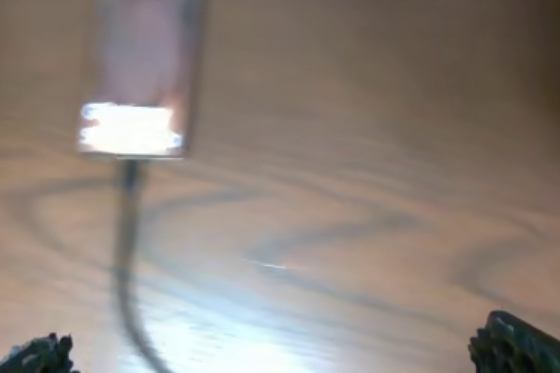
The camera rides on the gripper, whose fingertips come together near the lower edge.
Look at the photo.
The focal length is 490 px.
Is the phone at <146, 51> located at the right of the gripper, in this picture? No.
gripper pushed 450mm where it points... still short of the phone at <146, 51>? No.
